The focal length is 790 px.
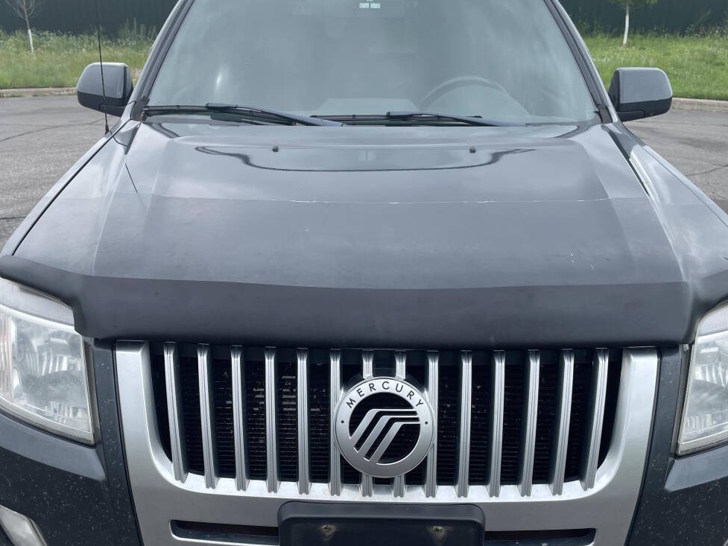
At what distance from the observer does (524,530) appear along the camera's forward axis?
5.00 feet

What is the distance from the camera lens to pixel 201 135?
2360mm

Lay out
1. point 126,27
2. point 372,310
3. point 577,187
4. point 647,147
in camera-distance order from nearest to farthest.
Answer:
point 372,310 < point 577,187 < point 647,147 < point 126,27

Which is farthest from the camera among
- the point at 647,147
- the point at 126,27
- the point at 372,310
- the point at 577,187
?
the point at 126,27

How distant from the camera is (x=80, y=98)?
316cm

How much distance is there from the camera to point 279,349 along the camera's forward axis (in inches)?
57.9

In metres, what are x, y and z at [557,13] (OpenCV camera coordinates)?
(0.76, -1.02, 3.13)

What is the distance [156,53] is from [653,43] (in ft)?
96.1

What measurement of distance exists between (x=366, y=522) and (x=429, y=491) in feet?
0.44

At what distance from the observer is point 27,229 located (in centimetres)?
183

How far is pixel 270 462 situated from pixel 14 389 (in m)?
0.59

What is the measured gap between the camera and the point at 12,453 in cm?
159

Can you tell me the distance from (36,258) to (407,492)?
907mm

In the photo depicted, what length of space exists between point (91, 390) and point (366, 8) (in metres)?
2.01

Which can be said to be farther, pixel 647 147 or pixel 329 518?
pixel 647 147

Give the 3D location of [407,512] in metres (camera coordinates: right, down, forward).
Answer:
(0.08, 0.45, 1.48)

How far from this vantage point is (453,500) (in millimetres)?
1501

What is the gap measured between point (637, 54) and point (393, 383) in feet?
79.9

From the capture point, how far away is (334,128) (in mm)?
2461

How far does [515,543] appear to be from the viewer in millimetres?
1538

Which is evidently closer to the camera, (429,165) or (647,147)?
(429,165)

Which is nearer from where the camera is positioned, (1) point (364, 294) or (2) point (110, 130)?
(1) point (364, 294)

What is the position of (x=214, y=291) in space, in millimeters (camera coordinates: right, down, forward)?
(-282, 35, 1473)
